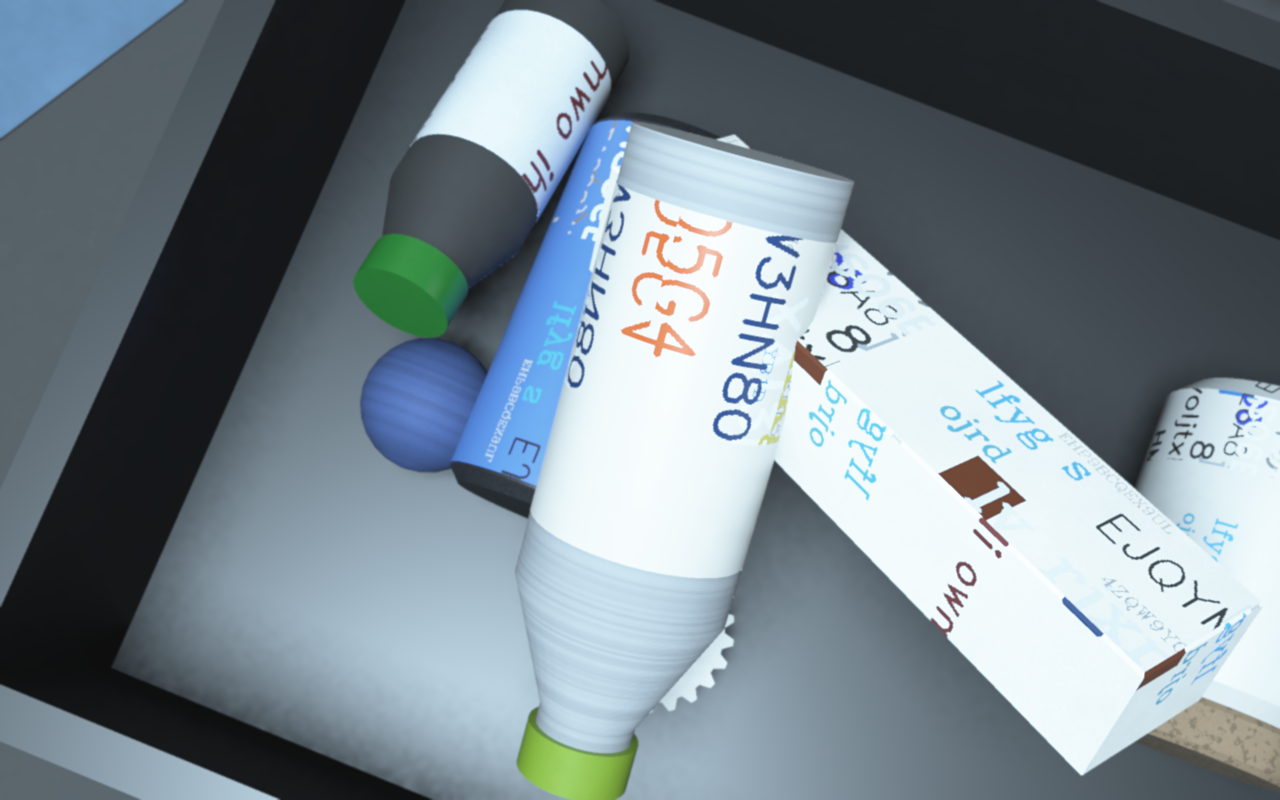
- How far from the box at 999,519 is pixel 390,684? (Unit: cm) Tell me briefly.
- approx 24.1 cm
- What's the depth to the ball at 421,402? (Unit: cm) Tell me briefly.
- About 50.6 cm from the camera.
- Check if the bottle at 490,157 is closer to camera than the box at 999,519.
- Nope.
